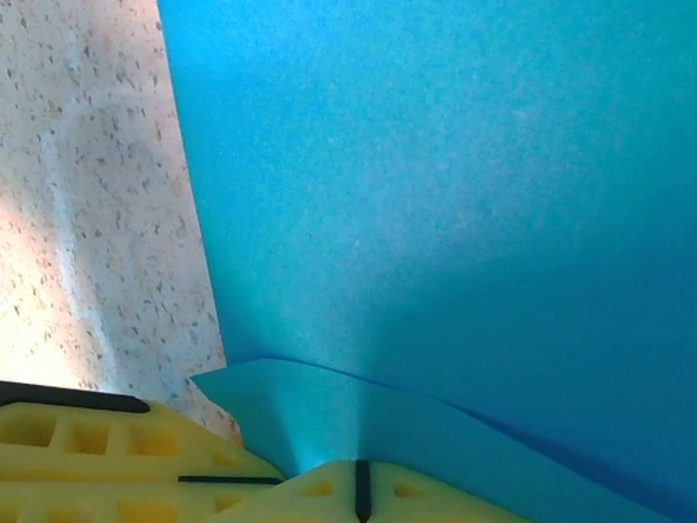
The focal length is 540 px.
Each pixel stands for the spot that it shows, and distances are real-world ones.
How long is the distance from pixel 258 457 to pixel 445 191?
7.4 centimetres

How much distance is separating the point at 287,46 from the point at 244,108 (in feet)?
0.05

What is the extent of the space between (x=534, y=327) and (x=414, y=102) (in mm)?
31

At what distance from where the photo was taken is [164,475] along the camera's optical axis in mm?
99

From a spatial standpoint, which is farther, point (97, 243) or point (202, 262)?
point (97, 243)

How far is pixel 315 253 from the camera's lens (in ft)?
0.29

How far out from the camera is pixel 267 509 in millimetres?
70

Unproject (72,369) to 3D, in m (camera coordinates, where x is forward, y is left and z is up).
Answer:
(0.179, 0.092, -0.036)

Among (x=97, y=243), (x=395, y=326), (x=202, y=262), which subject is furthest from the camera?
(x=97, y=243)

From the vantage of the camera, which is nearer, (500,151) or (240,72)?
(500,151)

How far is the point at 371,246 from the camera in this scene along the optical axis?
0.08 m

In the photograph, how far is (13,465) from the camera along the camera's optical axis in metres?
0.09

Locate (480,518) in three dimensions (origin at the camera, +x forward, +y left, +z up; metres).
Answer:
(0.067, -0.017, -0.033)

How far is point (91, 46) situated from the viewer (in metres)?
0.12

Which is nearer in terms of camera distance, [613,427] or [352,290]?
[613,427]

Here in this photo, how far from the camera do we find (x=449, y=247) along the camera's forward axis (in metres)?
0.07

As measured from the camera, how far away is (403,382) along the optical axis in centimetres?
8.1

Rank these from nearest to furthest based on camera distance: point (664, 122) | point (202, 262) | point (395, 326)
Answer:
1. point (664, 122)
2. point (395, 326)
3. point (202, 262)

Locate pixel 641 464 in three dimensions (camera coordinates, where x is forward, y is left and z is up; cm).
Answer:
(5.9, -3.3, -2.3)

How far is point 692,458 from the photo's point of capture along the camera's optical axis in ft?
0.18

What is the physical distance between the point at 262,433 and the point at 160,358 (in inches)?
1.56

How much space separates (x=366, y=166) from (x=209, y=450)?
0.225ft
